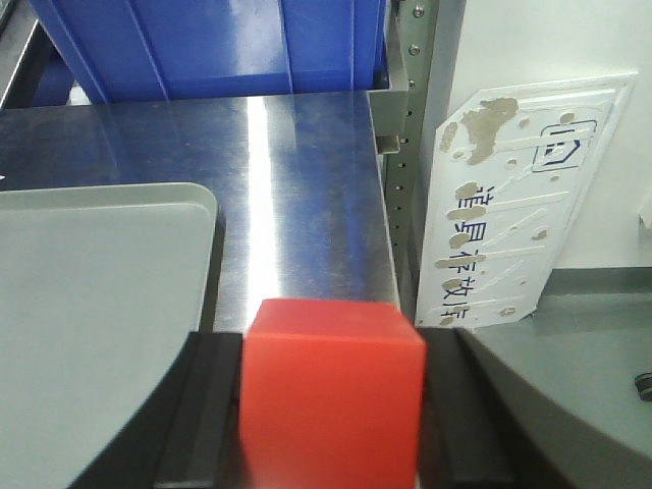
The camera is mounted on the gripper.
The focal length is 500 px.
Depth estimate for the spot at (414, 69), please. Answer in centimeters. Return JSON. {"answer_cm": 67.3}
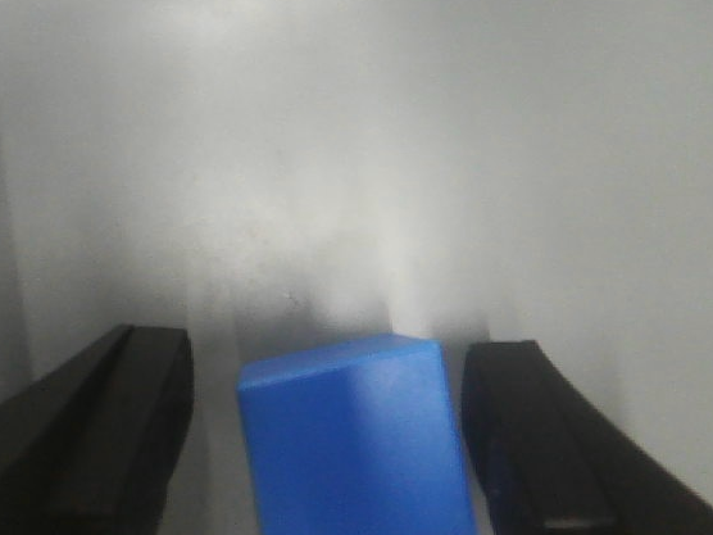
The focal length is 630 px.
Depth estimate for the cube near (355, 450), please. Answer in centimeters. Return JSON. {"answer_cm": 10.8}
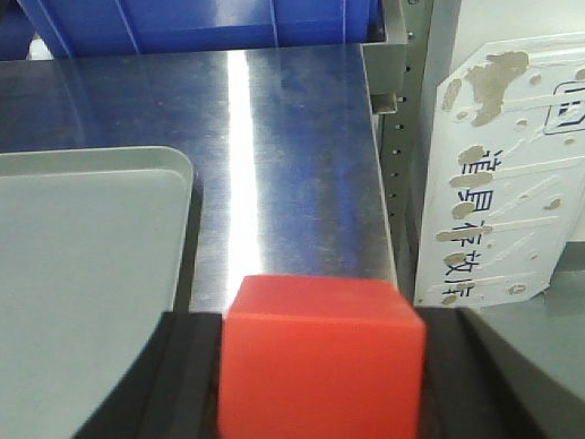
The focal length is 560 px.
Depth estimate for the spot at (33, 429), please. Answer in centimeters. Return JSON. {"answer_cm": 31.2}
